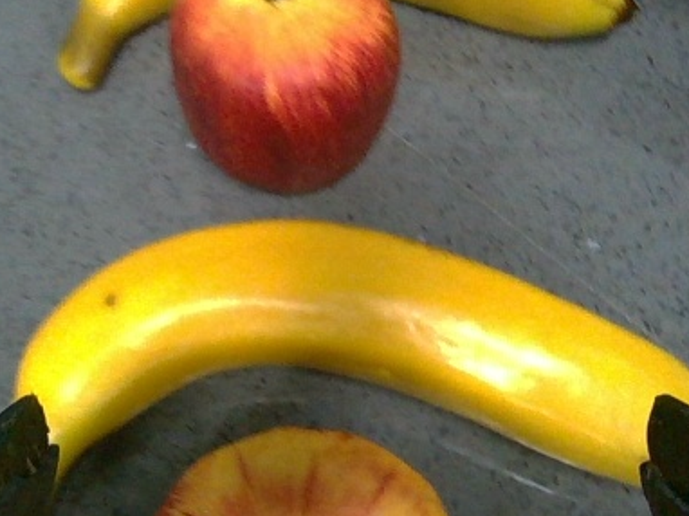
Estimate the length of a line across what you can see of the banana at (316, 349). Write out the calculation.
Physical size ≈ 16.2 cm
Opposite edges: (30, 344), (672, 356)
Size in pixels = sqrt((672 - 30)^2 + (356 - 344)^2) = 642 px
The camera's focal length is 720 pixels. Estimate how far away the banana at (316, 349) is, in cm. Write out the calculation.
Depth = focal length * physical size / size in pixels = 720 * 16.2 / 642 = 18.2 cm
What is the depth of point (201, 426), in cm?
20.5
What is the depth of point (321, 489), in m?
0.136
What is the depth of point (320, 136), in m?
0.199
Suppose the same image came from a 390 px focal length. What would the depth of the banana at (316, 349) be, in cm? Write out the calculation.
Depth = focal length * physical size / size in pixels = 390 * 16.2 / 642 = 9.8 cm
